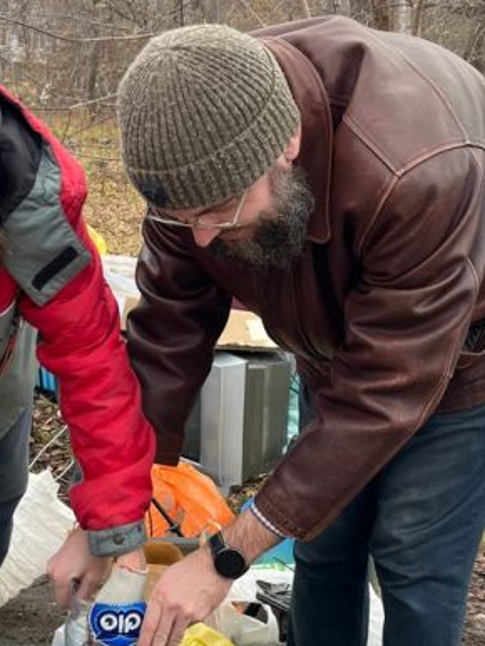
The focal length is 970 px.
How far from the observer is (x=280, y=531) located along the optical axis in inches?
70.2

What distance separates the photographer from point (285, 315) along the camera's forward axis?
6.44 feet

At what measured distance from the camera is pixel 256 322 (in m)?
4.41

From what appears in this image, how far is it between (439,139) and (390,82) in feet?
0.46

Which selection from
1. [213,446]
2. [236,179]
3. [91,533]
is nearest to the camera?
[236,179]

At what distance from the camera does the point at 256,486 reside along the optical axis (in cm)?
422

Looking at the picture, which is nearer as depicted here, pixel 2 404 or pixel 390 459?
pixel 390 459

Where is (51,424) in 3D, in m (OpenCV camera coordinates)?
(-0.94, 0.49, 4.69)

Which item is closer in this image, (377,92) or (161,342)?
(377,92)

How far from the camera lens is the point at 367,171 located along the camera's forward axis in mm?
1669

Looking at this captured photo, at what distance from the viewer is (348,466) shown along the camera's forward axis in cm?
174

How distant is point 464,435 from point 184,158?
803mm

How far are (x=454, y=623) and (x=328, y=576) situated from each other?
0.35 metres

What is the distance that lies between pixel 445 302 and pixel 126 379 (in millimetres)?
710

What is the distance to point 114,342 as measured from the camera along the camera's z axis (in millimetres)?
2032

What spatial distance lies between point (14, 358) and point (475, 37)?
16.0 feet

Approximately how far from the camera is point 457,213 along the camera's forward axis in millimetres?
1675

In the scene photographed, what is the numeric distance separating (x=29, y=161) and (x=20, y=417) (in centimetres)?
94

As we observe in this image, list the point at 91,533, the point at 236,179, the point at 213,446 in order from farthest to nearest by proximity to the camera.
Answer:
the point at 213,446, the point at 91,533, the point at 236,179

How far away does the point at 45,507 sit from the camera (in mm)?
3222

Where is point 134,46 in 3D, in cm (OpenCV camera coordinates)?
(-97, -244, 890)

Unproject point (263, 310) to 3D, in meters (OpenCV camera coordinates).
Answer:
(0.04, -0.02, 2.00)

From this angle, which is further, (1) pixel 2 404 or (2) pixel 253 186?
(1) pixel 2 404
